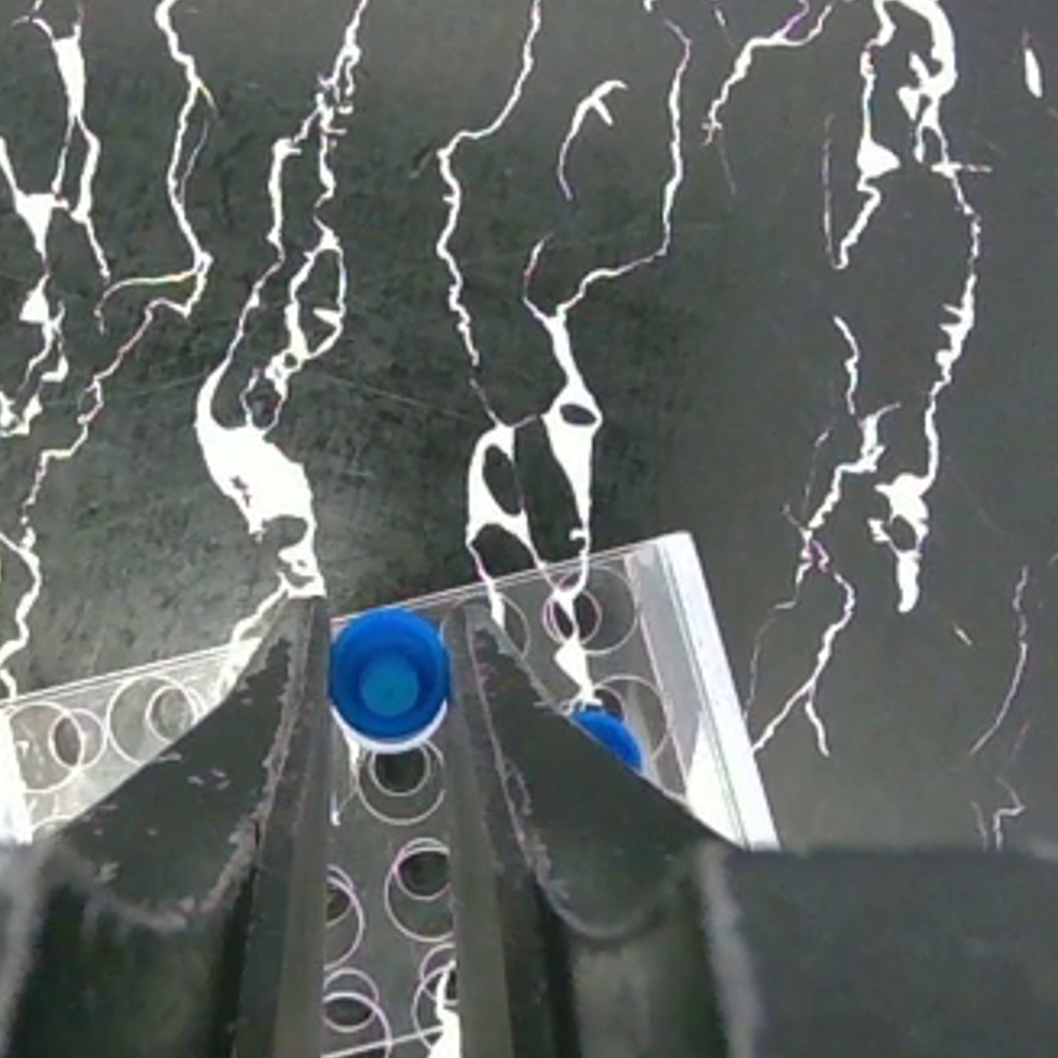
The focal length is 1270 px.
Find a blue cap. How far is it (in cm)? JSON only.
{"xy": [386, 671], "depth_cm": 13.6}
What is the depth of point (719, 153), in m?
0.26
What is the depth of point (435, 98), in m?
0.26
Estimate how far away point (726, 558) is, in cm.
24.7
